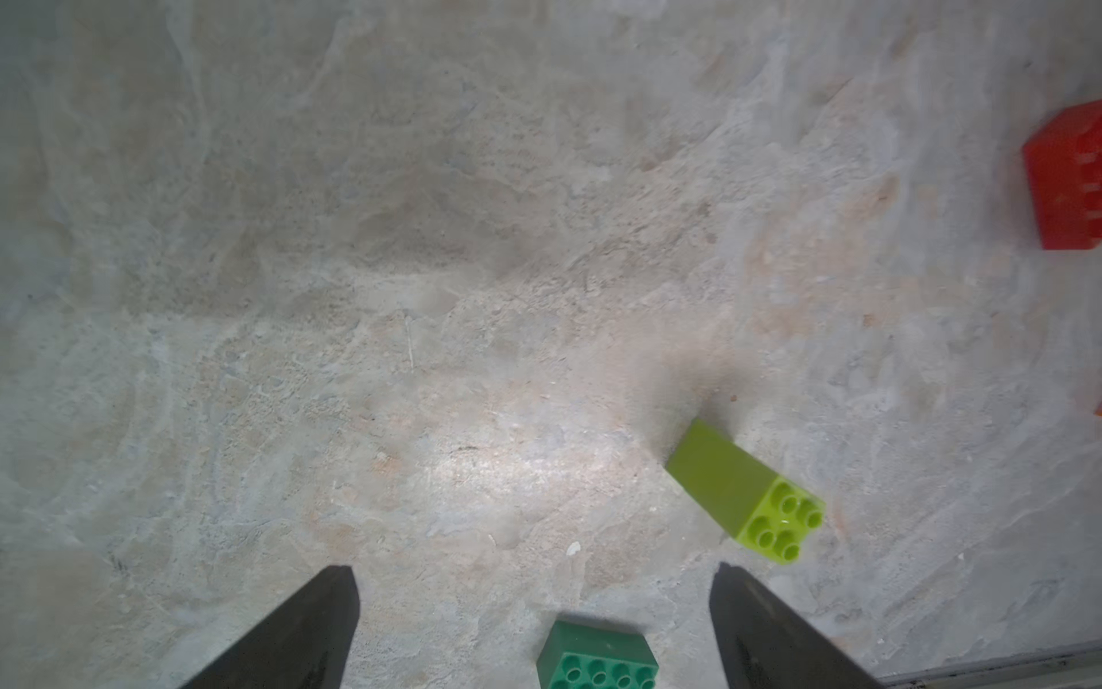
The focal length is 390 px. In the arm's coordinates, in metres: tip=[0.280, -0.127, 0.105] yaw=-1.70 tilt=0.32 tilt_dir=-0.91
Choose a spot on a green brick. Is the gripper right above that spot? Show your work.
Green brick: pixel (759, 506)
Going straight down, the gripper lands at: (492, 428)
Error right in the image ≈ 0.099 m
Error up in the image ≈ -0.017 m
Image right, in the arm's axes = (cos(yaw), sin(yaw)) = (cos(-1.70), sin(-1.70)) = (-0.129, -0.992)
Image up, in the arm's axes = (-sin(yaw), cos(yaw)) = (0.992, -0.129)
Move = error right × image right + error up × image up = 0.099 × (-0.129, -0.992) + (-0.017) × (0.992, -0.129) = (-0.030, -0.096) m
Goal = tip + move = (0.280, -0.127) + (-0.030, -0.096) = (0.250, -0.223) m
Distance to move = √((-0.030)² + (-0.096)²) = 0.101 m
Lined up (within 0.02 m)? 0.101 ≥ 0.02, so no
